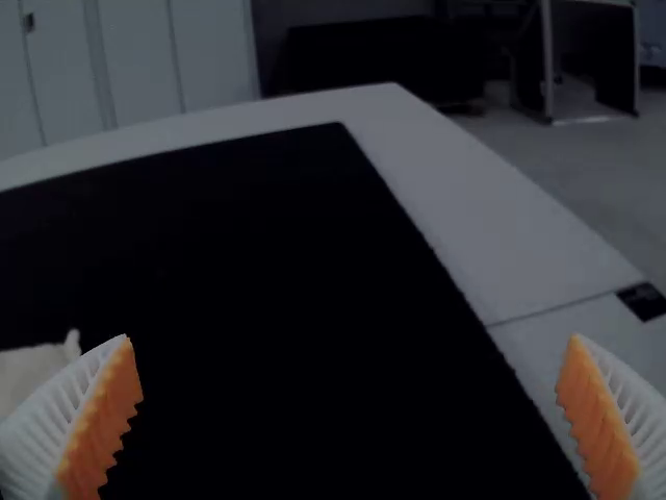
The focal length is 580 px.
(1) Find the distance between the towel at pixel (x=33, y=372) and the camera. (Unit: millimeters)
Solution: 399 millimeters
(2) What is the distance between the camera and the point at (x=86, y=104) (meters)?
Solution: 3.170 meters
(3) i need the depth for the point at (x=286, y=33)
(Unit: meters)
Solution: 3.517 meters
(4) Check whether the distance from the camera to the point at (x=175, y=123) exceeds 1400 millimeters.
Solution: No
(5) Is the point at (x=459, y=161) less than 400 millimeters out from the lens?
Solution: No
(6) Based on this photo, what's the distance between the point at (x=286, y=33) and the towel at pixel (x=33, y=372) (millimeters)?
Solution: 3499 millimeters
